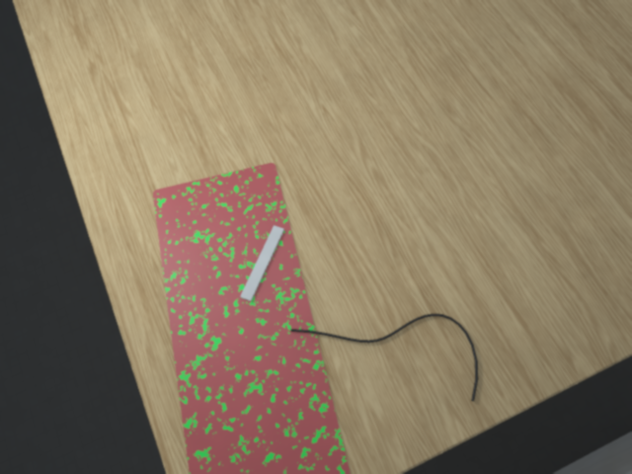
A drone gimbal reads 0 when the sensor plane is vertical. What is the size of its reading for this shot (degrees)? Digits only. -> 64
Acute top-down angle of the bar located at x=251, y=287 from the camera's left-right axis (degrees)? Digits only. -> 68
